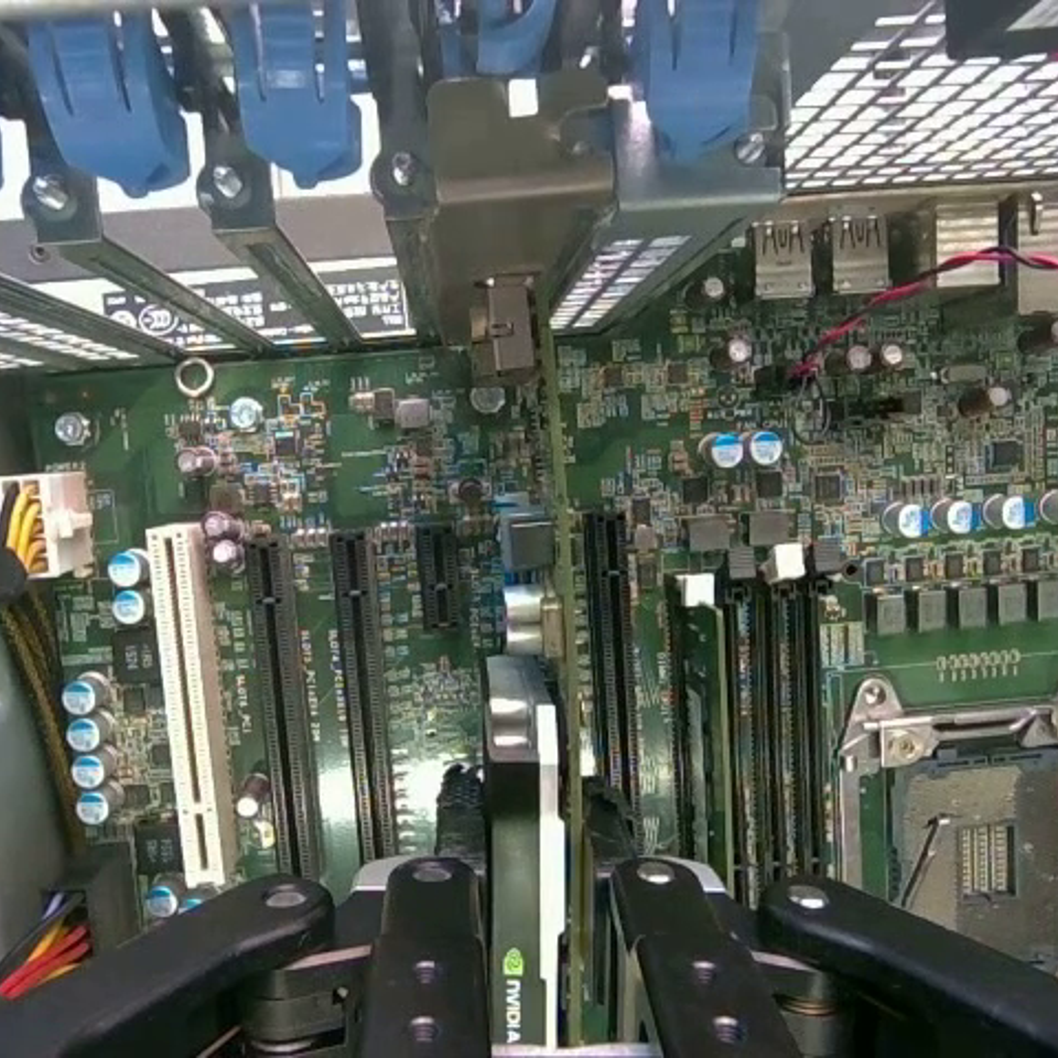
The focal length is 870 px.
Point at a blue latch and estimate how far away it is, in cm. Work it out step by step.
Position in the image: (115, 98)
Edges: (49, 122), (172, 85)
Size in pixels = √((172 − 49)² + (122 − 85)²) = 128 px
Actual size ≈ 1.3 cm
Depth = focal length × actual size / size in pixels = 870 × 1.3 / 128 = 8.8 cm
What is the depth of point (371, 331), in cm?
19.4
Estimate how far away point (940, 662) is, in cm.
22.0
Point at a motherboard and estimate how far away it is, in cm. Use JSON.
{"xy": [929, 444], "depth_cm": 21.6}
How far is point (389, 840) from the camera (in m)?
0.218
